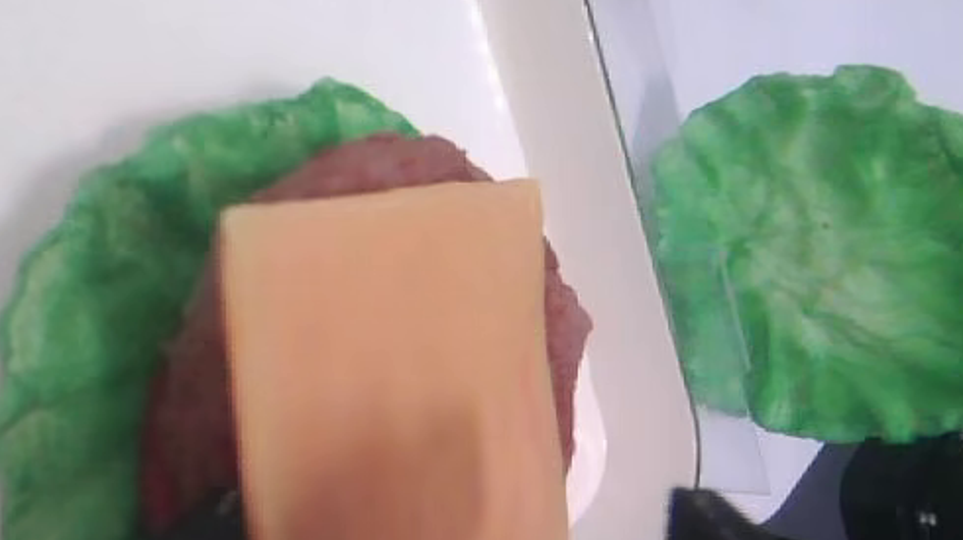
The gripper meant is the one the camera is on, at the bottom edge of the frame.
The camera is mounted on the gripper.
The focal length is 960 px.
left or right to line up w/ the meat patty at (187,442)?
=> Should be left.
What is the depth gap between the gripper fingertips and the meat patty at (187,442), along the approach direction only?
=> 14 millimeters ahead.
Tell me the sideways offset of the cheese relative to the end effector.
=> From here, 8 millimeters to the left.
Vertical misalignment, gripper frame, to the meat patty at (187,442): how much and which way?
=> That's 4 millimeters up, gripper frame.
